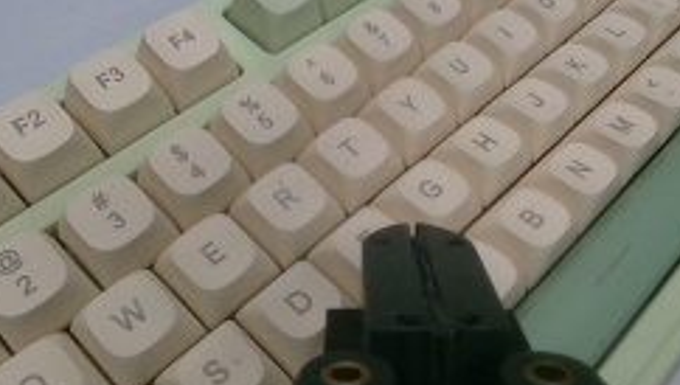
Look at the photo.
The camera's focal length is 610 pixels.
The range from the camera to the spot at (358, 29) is fifteen centimetres.
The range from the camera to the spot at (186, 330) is eleven centimetres.
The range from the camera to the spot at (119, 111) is thirteen centimetres.
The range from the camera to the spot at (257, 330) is eleven centimetres.
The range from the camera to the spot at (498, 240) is twelve centimetres.
